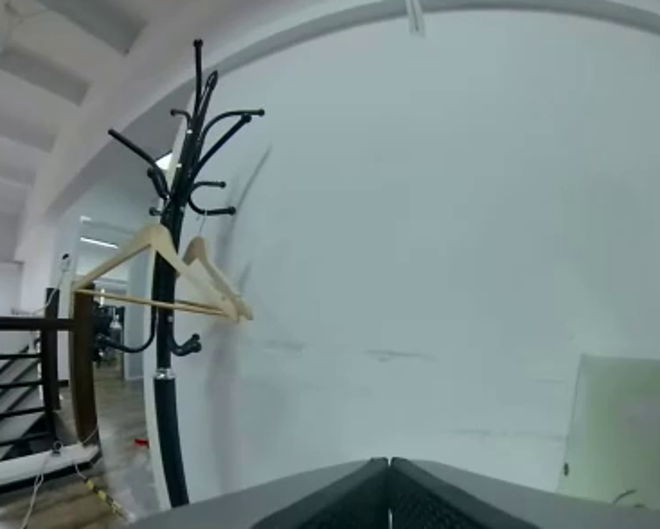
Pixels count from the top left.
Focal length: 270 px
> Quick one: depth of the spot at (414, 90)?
The camera is 67.1 cm from the spot at (414, 90).
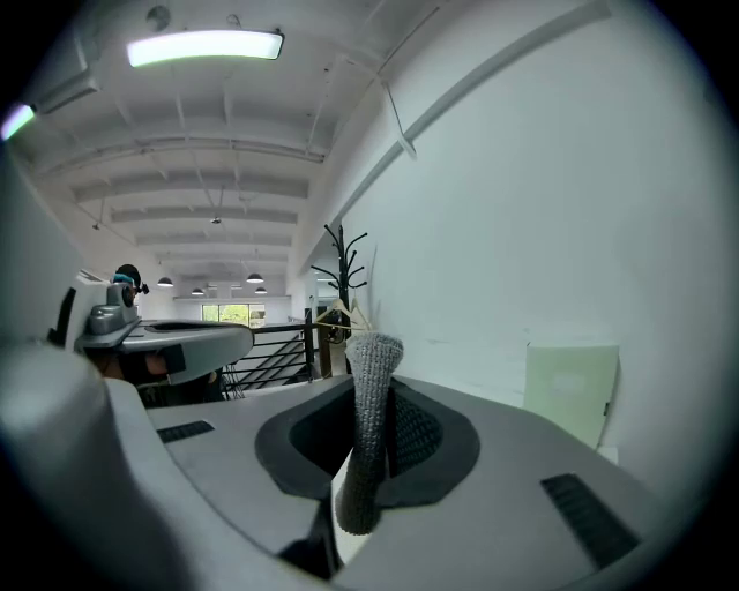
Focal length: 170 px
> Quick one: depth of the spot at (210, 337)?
The camera is 9.8 cm from the spot at (210, 337).
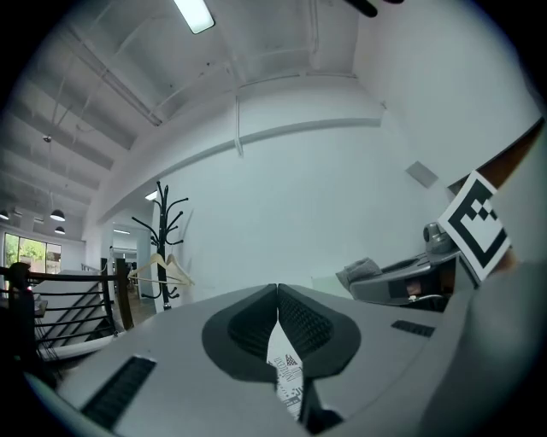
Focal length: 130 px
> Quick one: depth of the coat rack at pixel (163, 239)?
The camera is 65.1 cm from the coat rack at pixel (163, 239).
